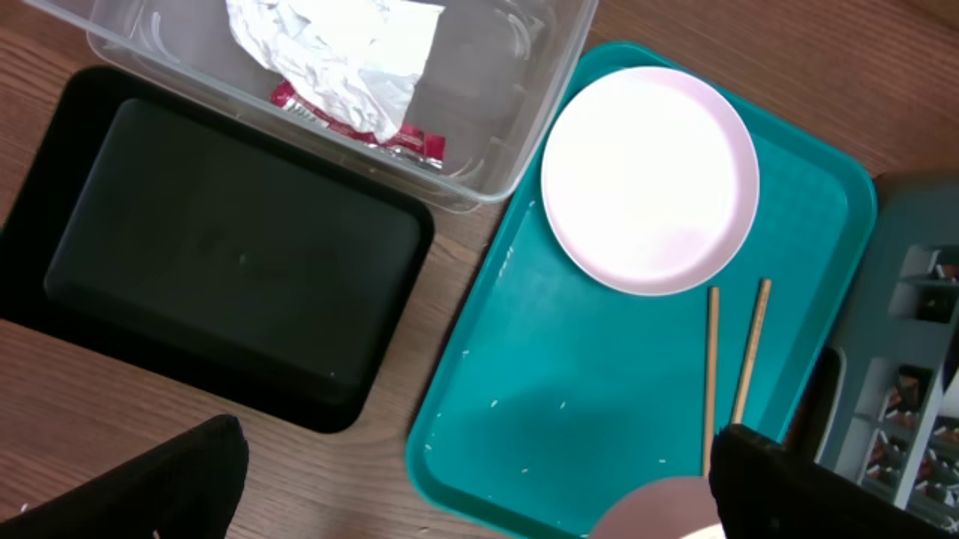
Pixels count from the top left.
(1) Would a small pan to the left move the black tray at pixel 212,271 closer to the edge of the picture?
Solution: no
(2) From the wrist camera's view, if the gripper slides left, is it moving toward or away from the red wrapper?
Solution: toward
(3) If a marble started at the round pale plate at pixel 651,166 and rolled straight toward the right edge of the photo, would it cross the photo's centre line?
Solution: no
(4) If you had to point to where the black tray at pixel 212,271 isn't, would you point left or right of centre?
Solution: right
